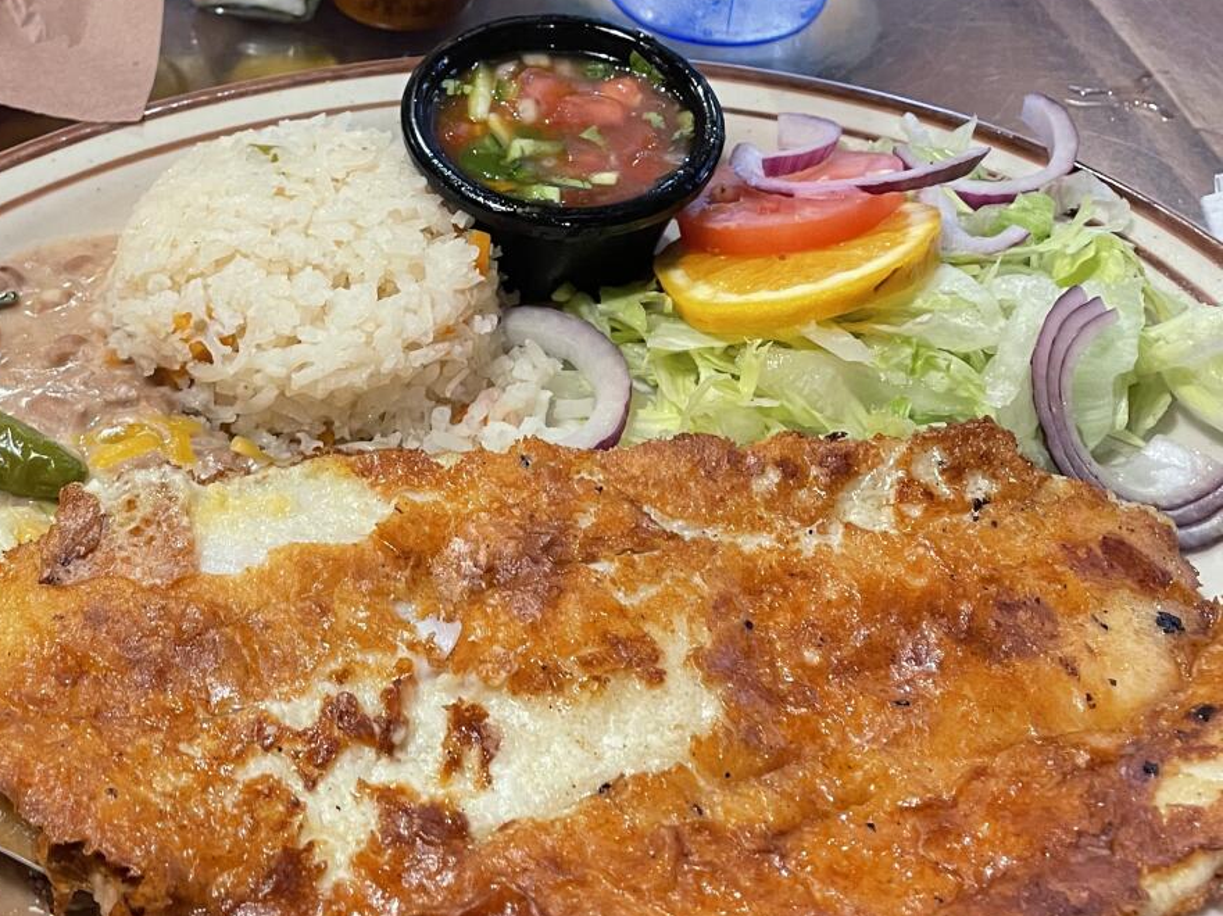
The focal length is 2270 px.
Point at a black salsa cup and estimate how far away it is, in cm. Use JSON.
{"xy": [544, 224], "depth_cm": 49.0}
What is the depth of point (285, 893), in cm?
37.7
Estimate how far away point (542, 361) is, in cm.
50.0
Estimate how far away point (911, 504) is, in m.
0.431
